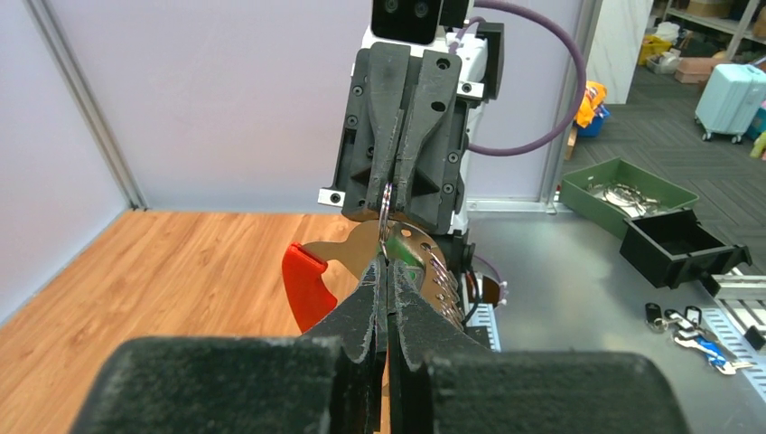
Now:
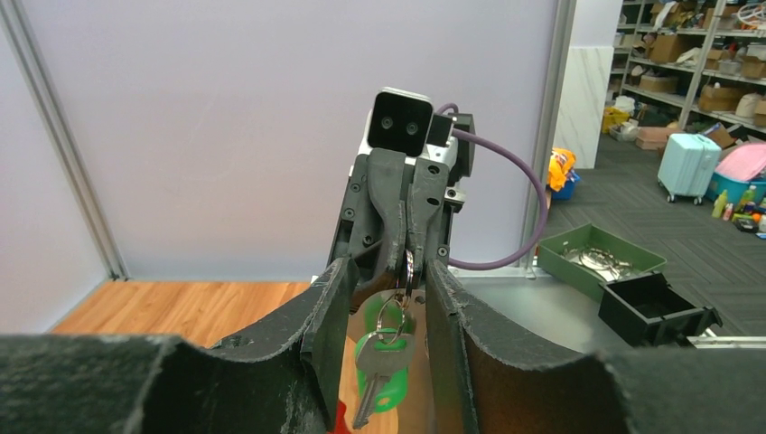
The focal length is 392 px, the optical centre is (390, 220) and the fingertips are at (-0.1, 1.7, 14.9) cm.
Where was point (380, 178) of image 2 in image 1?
[380, 82]
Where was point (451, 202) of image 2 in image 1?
[466, 97]
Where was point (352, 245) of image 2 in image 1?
[356, 157]
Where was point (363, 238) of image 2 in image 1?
[366, 149]
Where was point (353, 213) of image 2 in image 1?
[356, 121]
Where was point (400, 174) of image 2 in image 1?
[403, 75]
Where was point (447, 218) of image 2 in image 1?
[461, 118]
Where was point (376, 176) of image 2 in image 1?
[375, 80]
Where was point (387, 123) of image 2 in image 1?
[391, 5]
